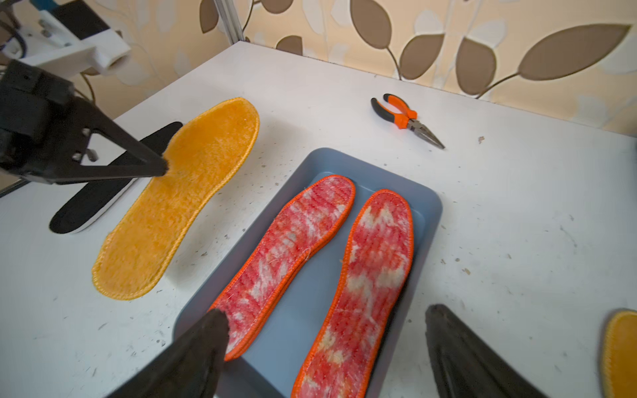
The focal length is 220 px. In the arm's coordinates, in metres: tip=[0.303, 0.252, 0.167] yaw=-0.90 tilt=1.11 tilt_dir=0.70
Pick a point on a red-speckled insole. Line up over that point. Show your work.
Red-speckled insole: pixel (334, 372)
Spot straight below the gripper: (334, 351)
Gap right in the image ≈ -0.001 m
Gap up in the image ≈ -0.014 m
Image right, in the arm's axes = (cos(yaw), sin(yaw)) = (cos(-0.90), sin(-0.90)) = (0.622, -0.783)
Image up, in the arm's axes = (-sin(yaw), cos(yaw)) = (0.783, 0.622)
Move = gap right * image right + gap up * image up = -0.001 * (0.622, -0.783) + (-0.014) * (0.783, 0.622) = (-0.012, -0.008) m
New position = tip + move = (0.303, 0.252) + (-0.012, -0.008) = (0.291, 0.244) m
Distance to move = sqrt((-0.012)^2 + (-0.008)^2) = 0.014 m
Lined up already (within 0.02 m)? 0.014 < 0.02, so yes
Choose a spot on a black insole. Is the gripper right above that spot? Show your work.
Black insole: pixel (83, 206)
Spot straight below the gripper: (334, 351)
Gap right in the image ≈ -0.385 m
Gap up in the image ≈ 0.176 m
Image right, in the arm's axes = (cos(yaw), sin(yaw)) = (cos(-0.90), sin(-0.90)) = (0.622, -0.783)
Image up, in the arm's axes = (-sin(yaw), cos(yaw)) = (0.783, 0.622)
Move = gap right * image right + gap up * image up = -0.385 * (0.622, -0.783) + 0.176 * (0.783, 0.622) = (-0.102, 0.411) m
New position = tip + move = (0.303, 0.252) + (-0.102, 0.411) = (0.201, 0.663) m
Distance to move = sqrt((-0.102)^2 + 0.411^2) = 0.423 m
Lined up (within 0.02 m)? 0.423 >= 0.02, so no
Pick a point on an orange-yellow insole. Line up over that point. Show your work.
Orange-yellow insole: pixel (209, 148)
Spot straight below the gripper: (334, 351)
Gap right in the image ≈ -0.143 m
Gap up in the image ≈ 0.185 m
Image right, in the arm's axes = (cos(yaw), sin(yaw)) = (cos(-0.90), sin(-0.90)) = (0.622, -0.783)
Image up, in the arm's axes = (-sin(yaw), cos(yaw)) = (0.783, 0.622)
Move = gap right * image right + gap up * image up = -0.143 * (0.622, -0.783) + 0.185 * (0.783, 0.622) = (0.056, 0.227) m
New position = tip + move = (0.303, 0.252) + (0.056, 0.227) = (0.359, 0.479) m
Distance to move = sqrt(0.056^2 + 0.227^2) = 0.234 m
Lined up already (within 0.02 m)? 0.234 >= 0.02, so no
